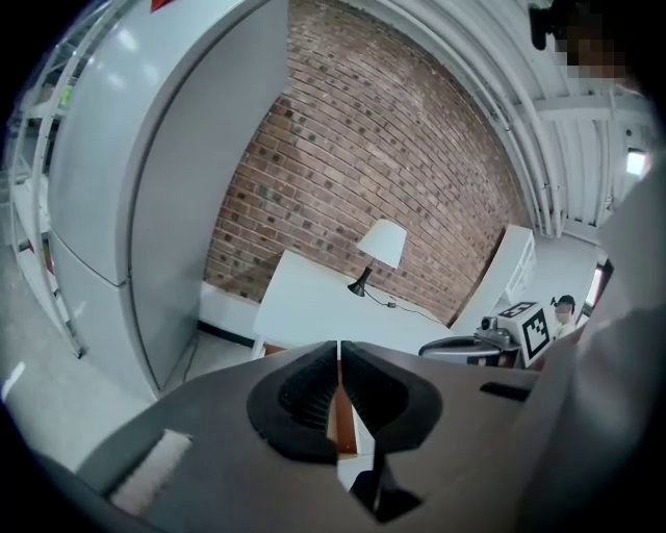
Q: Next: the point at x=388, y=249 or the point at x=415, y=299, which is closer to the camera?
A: point at x=388, y=249
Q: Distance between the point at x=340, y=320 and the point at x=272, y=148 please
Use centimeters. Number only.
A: 82.7
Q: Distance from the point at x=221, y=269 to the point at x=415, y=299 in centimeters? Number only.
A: 138.6
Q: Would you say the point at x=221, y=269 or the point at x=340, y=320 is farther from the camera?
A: point at x=221, y=269
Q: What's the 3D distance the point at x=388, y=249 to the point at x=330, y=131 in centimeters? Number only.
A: 66.3
